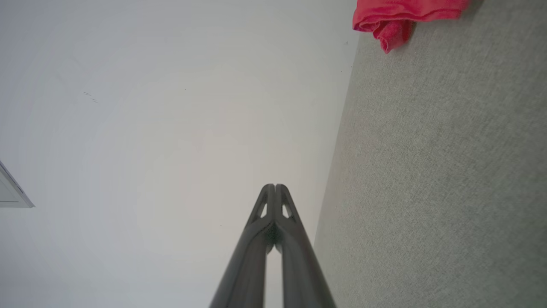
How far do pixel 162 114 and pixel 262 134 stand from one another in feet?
0.93

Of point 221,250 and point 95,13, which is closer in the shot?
point 95,13

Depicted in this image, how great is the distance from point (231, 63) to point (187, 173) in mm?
349

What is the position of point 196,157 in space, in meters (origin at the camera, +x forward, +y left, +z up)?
(0.642, 0.234, 0.037)

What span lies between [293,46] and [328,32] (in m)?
0.09

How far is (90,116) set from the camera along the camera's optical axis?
1.835 ft

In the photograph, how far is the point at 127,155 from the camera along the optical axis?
0.62m

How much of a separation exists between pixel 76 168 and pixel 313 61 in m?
0.74

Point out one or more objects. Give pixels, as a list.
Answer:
- garment [397, 17]

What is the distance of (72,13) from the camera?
448 mm

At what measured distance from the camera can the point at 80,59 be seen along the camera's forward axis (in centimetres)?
49.2

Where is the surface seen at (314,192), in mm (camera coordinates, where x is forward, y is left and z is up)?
(736, -144, -81)

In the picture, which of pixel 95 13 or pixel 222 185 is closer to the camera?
pixel 95 13

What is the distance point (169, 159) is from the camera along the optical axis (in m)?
0.64

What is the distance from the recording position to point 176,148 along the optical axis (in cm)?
62.4

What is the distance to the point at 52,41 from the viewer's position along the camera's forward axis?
1.528 feet

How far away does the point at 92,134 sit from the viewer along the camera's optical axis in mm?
572
